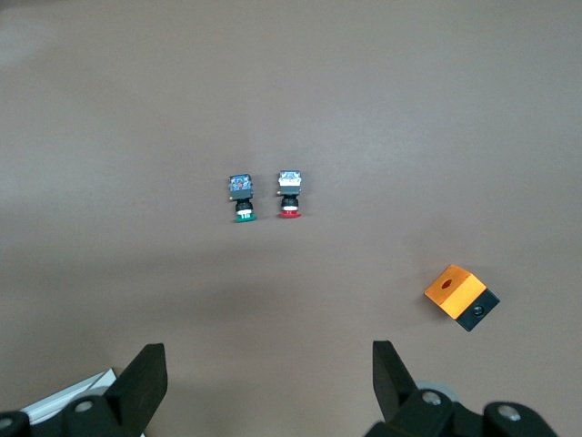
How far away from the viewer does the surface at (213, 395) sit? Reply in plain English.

In this image, the depth of the surface at (213, 395) is roughly 0.653 metres.

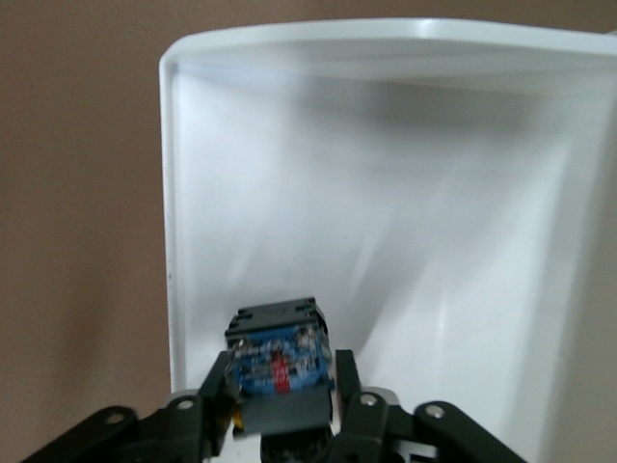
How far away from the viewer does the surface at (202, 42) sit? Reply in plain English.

In this image, the depth of the surface at (202, 42) is roughly 0.111 metres.

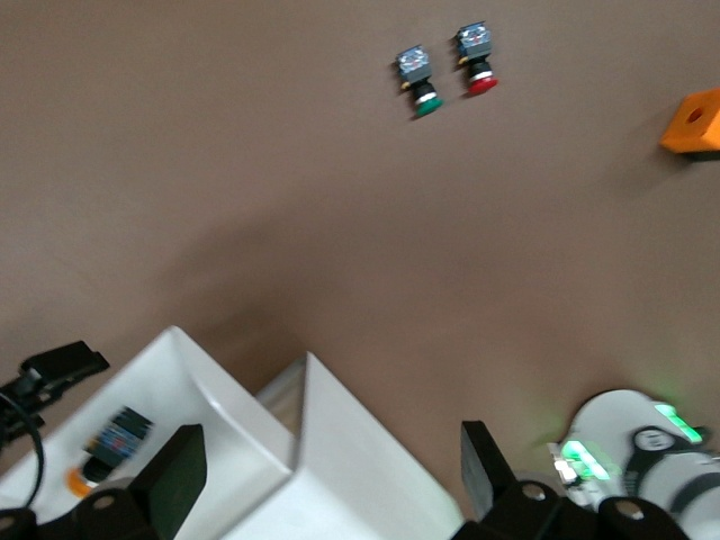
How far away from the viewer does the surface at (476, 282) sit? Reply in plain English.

In this image, the depth of the surface at (476, 282) is roughly 0.645 metres.

